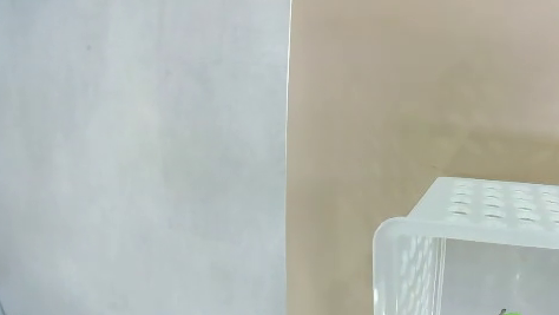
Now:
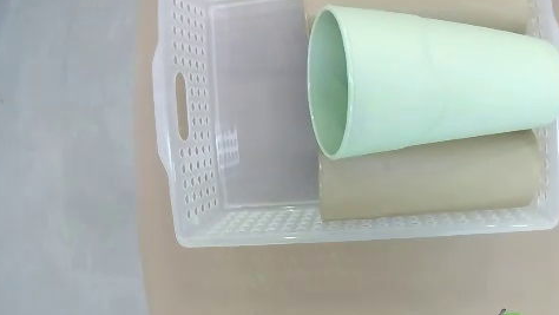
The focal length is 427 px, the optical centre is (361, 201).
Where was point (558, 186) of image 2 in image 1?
out of view
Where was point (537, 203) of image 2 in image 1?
out of view
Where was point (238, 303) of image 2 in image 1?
out of view
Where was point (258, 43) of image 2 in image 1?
[525, 270]
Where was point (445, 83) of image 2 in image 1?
out of view
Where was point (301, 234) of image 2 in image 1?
out of view
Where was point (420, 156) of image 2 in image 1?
out of view
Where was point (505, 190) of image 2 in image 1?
out of view
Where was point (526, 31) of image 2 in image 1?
out of view
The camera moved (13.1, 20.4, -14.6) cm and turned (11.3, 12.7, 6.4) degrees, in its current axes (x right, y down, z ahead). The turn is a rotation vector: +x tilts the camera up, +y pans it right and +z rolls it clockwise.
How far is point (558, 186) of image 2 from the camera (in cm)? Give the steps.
Same point in image 1: out of view, so can't triangulate
Depth: about 29.5 cm
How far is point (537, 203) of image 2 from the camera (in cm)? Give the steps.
Same point in image 1: out of view, so can't triangulate
Depth: about 31.5 cm
